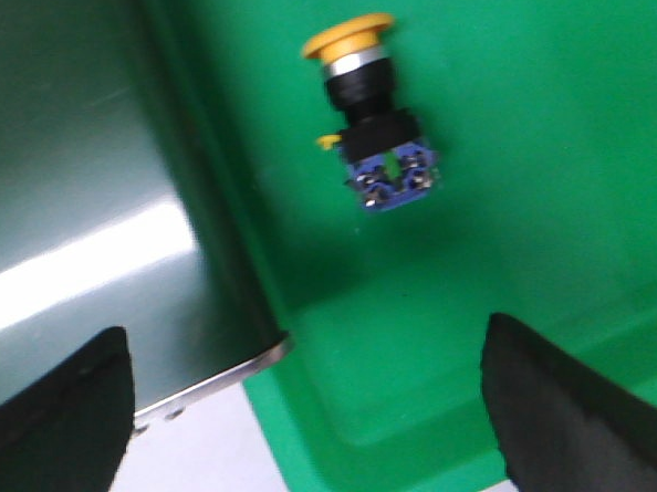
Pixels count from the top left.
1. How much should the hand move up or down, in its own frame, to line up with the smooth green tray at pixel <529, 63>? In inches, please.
Up 1.9 in
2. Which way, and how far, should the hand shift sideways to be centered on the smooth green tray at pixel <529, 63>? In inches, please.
Right 3.9 in
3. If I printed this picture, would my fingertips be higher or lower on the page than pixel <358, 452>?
Higher
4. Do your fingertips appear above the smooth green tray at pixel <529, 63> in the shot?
No
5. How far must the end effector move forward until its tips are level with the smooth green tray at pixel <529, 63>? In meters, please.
Approximately 0.160 m
